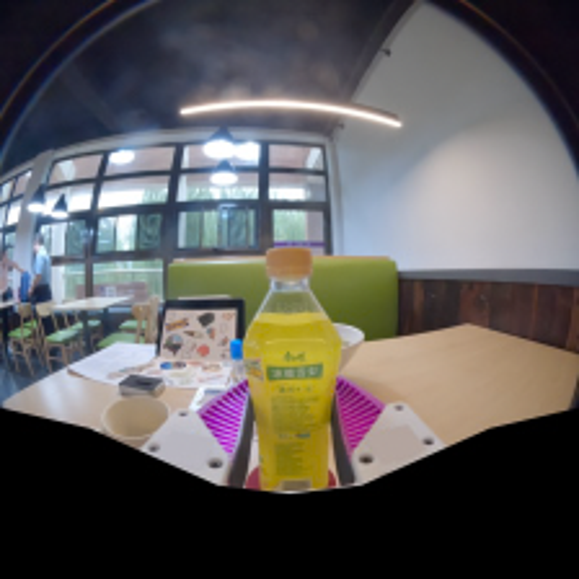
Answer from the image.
Query: Distance from the light wooden table at (466,376) to the white paper at (115,365) (meters)?
Result: Somewhere around 0.791 metres.
Query: What margin of depth does the white paper at (115,365) have over the small yellowish cup at (138,414) (meters)?
Result: Close to 0.219 metres.
Query: From the camera's point of view, is the yellow drink bottle at (293,363) more than 0.05 metres away? True or false?
Result: true
Query: The menu stand at (197,334) vs the point at (308,130): is the first one nearer the camera? True or false?
Result: true
Query: Can you tell if the light wooden table at (466,376) is more than 0.21 metres away from the camera? True or false?
Result: true
Query: Check which of the point at (440,262) and the point at (218,298) is farther from the camera.
Result: The point at (440,262) is more distant.
